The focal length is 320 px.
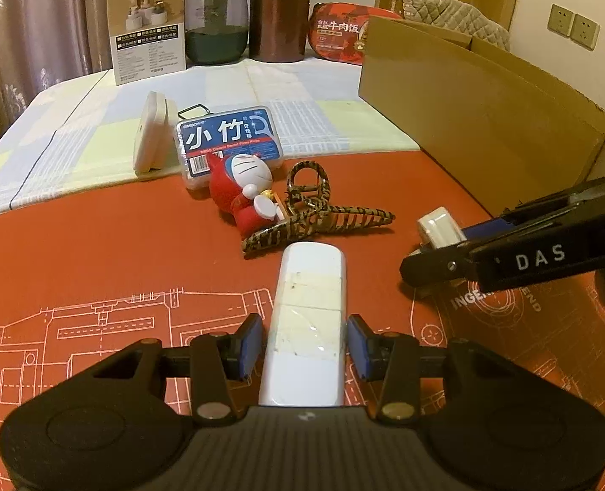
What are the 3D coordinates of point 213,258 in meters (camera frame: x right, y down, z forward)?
(-0.059, 0.009, 0.203)

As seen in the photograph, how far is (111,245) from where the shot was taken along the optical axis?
0.20 meters

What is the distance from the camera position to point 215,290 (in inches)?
7.34

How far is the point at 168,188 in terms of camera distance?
0.822 feet

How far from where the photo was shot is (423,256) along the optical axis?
0.552 ft

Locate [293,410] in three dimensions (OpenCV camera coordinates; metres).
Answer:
(-0.002, 0.036, 0.062)

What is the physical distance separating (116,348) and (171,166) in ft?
0.58

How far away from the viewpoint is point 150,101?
23.6 cm

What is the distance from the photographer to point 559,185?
17.8 cm

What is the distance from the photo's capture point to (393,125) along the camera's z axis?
36.7 cm

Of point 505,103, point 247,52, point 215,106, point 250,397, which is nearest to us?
point 250,397

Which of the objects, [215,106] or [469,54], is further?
[215,106]

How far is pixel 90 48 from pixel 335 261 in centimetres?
148.3

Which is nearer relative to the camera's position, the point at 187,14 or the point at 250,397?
the point at 250,397

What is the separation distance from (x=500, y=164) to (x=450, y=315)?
146 mm

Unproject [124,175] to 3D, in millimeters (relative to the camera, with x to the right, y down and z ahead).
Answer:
(-165, -65, 256)

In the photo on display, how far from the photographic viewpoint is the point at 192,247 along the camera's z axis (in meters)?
0.21

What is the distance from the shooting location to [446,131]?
284 mm

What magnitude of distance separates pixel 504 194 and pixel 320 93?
29.3 centimetres

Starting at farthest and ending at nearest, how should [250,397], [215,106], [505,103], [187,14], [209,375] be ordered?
[187,14] > [215,106] > [505,103] > [250,397] > [209,375]

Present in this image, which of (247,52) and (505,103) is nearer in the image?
(505,103)

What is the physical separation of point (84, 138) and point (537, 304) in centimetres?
49.7

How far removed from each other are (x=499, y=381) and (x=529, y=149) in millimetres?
217
